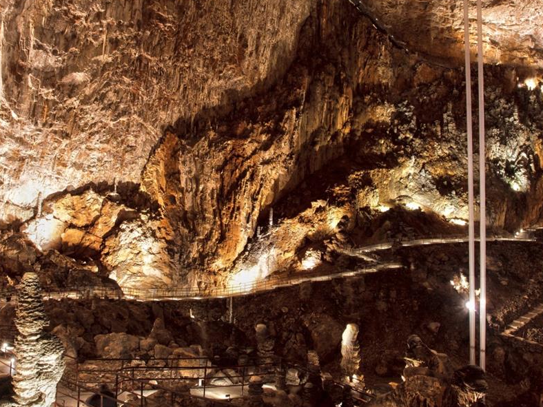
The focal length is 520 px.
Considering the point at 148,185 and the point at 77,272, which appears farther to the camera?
the point at 148,185

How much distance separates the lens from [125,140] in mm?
19516

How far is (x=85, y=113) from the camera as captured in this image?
17.6 m

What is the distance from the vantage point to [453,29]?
25444mm

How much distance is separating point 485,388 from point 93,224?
14.8 metres

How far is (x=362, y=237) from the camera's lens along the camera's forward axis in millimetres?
21194

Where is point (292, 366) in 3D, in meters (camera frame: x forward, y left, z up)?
(12.20, -0.48, -3.90)

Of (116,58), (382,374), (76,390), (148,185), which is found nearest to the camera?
(76,390)

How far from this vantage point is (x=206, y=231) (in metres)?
21.2

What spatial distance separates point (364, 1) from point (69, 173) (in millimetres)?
16220

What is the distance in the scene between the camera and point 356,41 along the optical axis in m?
25.0

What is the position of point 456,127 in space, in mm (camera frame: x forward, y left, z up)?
(23779, -8237, 3368)

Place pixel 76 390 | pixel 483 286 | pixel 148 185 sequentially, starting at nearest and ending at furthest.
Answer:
pixel 76 390
pixel 483 286
pixel 148 185

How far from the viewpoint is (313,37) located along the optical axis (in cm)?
2473

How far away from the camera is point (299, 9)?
23.4 meters

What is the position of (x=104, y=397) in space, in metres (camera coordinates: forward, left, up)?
(8.22, 2.75, -3.18)

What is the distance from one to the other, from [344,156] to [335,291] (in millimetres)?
8615

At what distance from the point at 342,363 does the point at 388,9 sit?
1847 centimetres

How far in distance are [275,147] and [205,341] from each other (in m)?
9.13

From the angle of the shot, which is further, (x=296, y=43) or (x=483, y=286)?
(x=296, y=43)

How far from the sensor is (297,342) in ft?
51.0

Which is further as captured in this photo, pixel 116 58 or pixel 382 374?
pixel 116 58

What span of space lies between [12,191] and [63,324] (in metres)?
6.53
